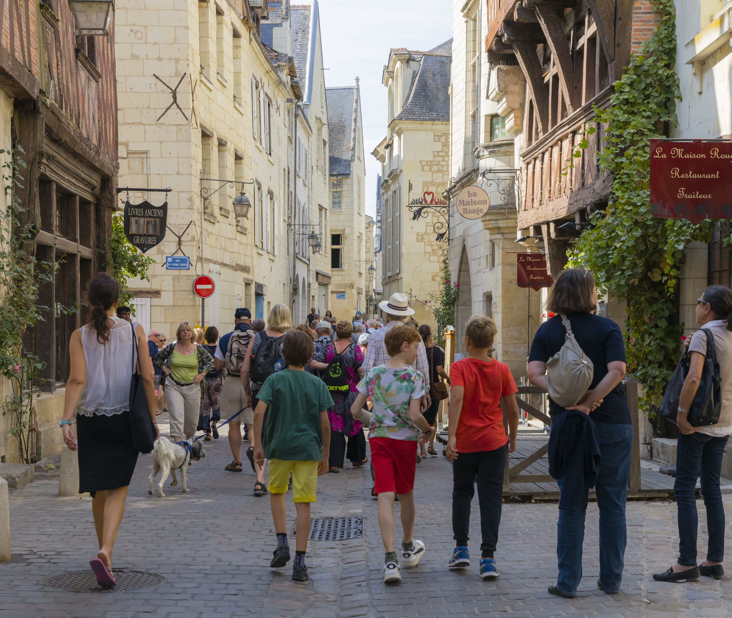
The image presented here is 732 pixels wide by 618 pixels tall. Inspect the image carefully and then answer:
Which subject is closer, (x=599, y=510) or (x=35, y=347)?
(x=599, y=510)

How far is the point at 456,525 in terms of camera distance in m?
5.24

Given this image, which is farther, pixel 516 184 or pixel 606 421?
pixel 516 184

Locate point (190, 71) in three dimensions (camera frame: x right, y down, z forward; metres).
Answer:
(-3.73, -5.05, 17.88)

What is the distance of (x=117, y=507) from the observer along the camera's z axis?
5023 millimetres

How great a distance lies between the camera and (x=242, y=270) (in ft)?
75.9

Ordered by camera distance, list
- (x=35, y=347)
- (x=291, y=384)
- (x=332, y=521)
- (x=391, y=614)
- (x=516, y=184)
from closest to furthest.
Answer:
(x=391, y=614)
(x=291, y=384)
(x=332, y=521)
(x=35, y=347)
(x=516, y=184)

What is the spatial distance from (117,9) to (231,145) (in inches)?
199

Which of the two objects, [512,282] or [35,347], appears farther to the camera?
[512,282]

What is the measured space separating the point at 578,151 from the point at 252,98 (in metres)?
15.8

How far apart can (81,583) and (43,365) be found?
4.56 meters

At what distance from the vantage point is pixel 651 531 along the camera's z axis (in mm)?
6230

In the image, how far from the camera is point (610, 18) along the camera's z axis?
11055 millimetres

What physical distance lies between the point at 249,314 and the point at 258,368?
1.22 m

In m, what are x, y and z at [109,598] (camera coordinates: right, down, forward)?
(-1.42, 1.61, 4.66)

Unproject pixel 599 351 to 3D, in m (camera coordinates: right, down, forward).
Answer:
(1.26, 0.23, 4.52)

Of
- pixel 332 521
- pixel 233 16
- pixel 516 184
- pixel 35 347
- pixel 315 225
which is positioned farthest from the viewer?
pixel 315 225

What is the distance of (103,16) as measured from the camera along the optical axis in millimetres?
10367

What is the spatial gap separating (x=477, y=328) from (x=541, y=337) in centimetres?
60

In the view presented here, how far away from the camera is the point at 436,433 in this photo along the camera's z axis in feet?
42.5

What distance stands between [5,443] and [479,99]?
1604cm

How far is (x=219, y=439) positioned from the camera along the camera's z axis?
12477mm

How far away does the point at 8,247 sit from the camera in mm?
8648
